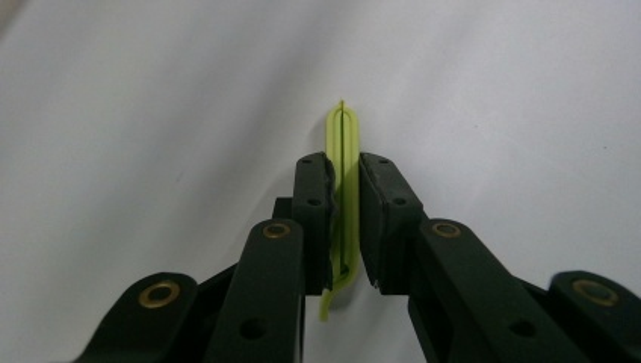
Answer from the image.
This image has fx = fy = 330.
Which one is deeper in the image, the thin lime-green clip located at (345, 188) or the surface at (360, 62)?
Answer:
The surface at (360, 62).
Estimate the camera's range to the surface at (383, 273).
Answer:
8 cm.
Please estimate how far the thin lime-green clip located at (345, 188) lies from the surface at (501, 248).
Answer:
6 cm.
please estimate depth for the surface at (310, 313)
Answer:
11 cm.
